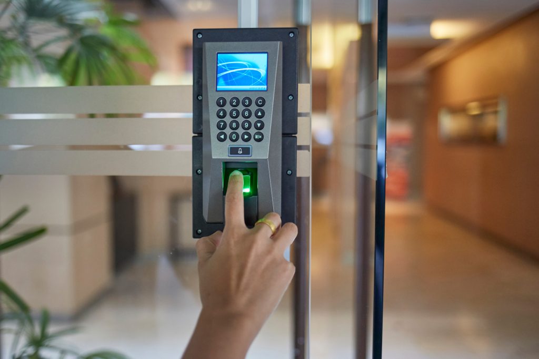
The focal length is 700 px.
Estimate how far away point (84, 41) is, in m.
0.98
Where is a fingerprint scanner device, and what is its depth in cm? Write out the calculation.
Position in the image: (244, 123)
Edges: (247, 225), (249, 29)
Size in the image = √((249 - 247)² + (225 - 29)²) = 196 px
Physical size ≈ 19.6 cm
Distance from the camera = focal length · physical size / size in the image = 700 · 19.6 / 196 = 70.0 cm
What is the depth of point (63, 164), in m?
0.85
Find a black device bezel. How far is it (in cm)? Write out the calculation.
Position in the image: (286, 116)
Edges: (221, 229), (257, 29)
Size in the image = √((257 - 221)² + (229 - 29)²) = 203 px
Physical size ≈ 20.6 cm
Distance from the camera = focal length · physical size / size in the image = 700 · 20.6 / 203 = 71.0 cm
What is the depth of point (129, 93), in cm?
83.7
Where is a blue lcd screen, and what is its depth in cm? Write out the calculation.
Position in the image: (242, 71)
Edges: (217, 72), (267, 70)
Size in the image = √((267 - 217)² + (72 - 70)²) = 50 px
Physical size ≈ 5.0 cm
Distance from the camera = focal length · physical size / size in the image = 700 · 5.0 / 50 = 70.0 cm
